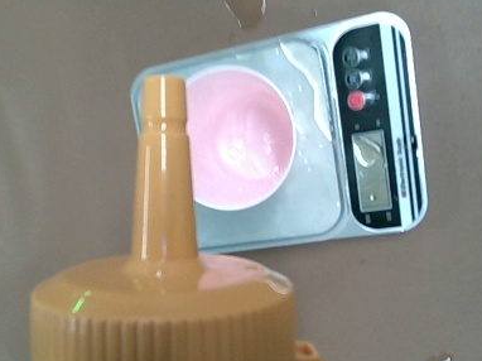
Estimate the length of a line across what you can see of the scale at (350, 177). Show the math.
Physical size ≈ 14.2 cm
Opposite edges: (267, 39), (291, 243)
Apparent size = √((291 − 267)² + (243 − 39)²) = 205 px
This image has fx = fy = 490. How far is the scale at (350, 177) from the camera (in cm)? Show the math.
Distance = focal length × physical size / apparent size = 490 × 14.2 / 205 = 33.9 cm
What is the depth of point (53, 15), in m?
0.409
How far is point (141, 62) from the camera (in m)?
0.394
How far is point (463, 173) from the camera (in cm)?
34.5
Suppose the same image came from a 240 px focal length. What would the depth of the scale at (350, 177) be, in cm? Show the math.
Distance = focal length × physical size / apparent size = 240 × 14.2 / 205 = 16.6 cm
